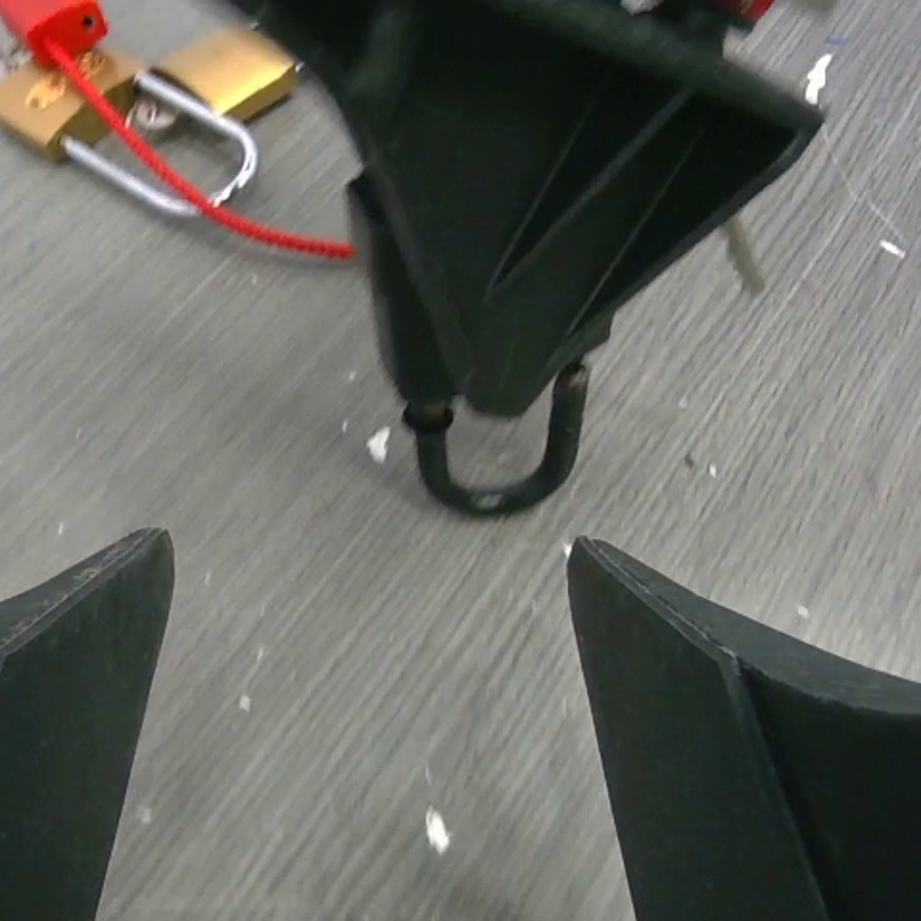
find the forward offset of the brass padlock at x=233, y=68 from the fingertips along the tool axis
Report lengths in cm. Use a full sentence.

The brass padlock at x=233, y=68 lies ahead of the gripper tips, along the gripper axis, by 22.9 cm.

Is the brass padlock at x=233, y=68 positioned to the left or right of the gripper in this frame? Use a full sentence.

The side of the gripper that the brass padlock at x=233, y=68 is on is the left.

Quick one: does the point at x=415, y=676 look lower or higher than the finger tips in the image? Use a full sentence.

The point at x=415, y=676 is lower in the image.

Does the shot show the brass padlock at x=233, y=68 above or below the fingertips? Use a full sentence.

In the shot, the brass padlock at x=233, y=68 is above the fingertips.

